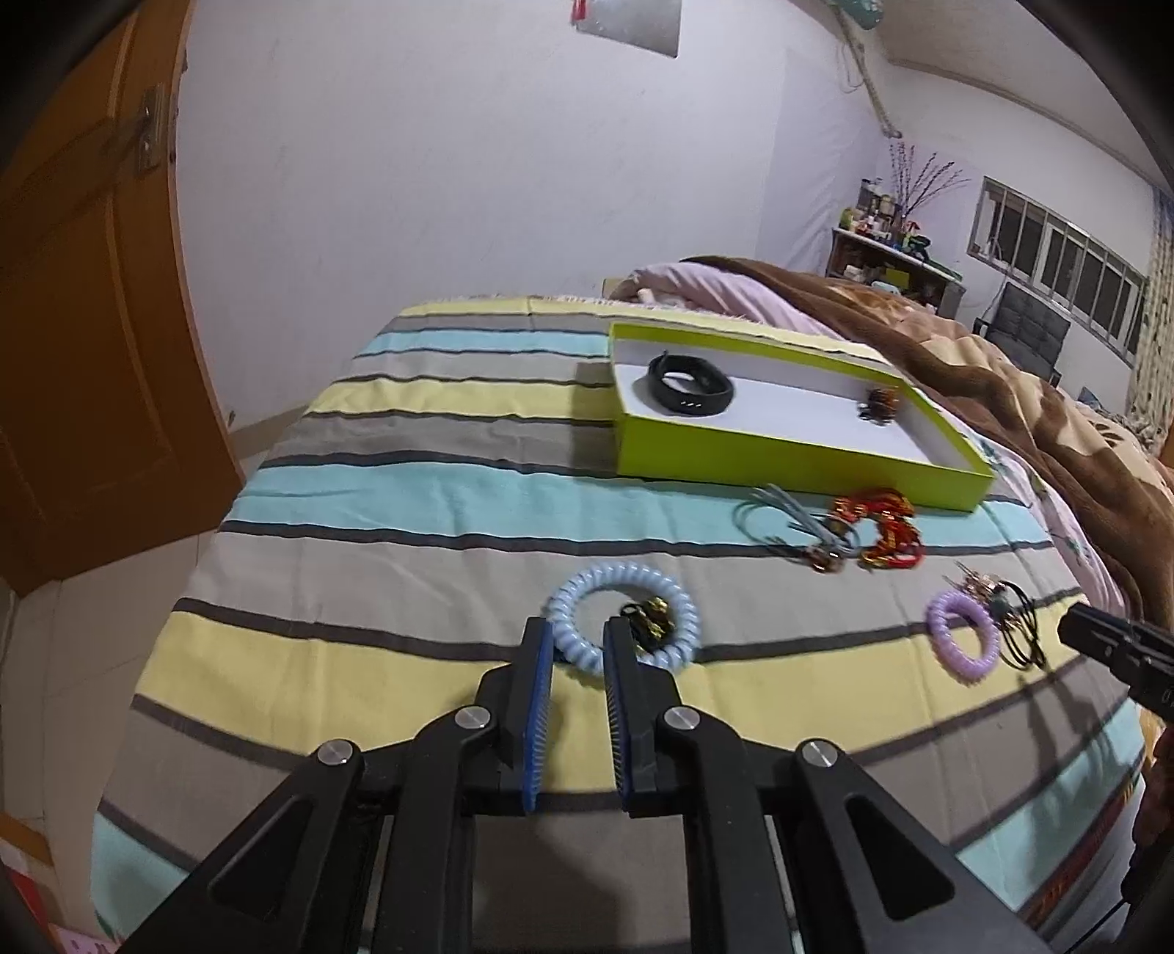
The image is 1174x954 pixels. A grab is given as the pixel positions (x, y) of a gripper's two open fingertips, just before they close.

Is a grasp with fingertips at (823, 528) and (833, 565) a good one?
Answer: Yes

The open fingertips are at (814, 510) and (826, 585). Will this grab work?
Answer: Yes

